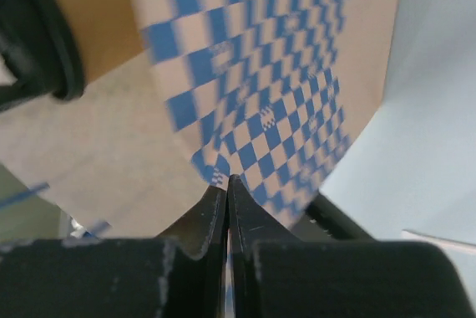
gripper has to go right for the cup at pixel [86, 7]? no
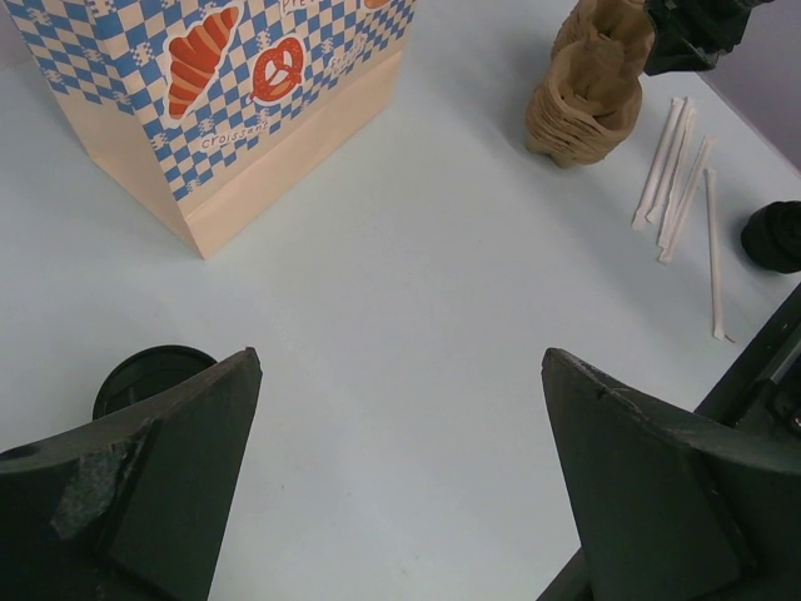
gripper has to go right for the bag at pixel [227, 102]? no
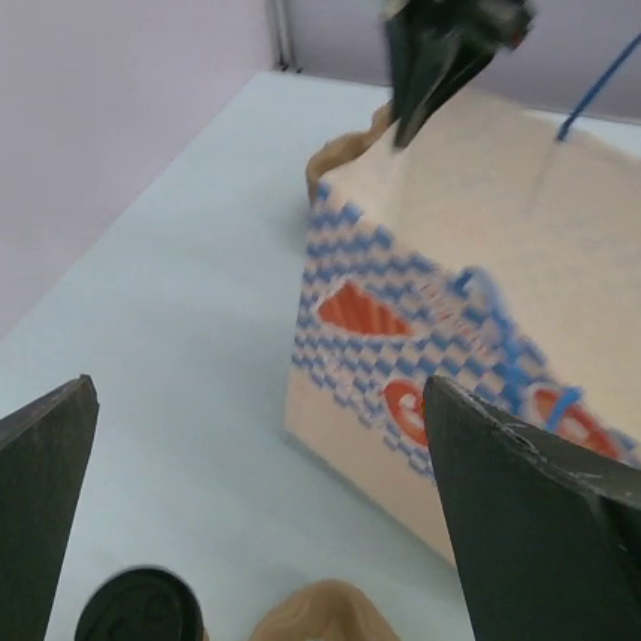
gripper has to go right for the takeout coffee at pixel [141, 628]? no
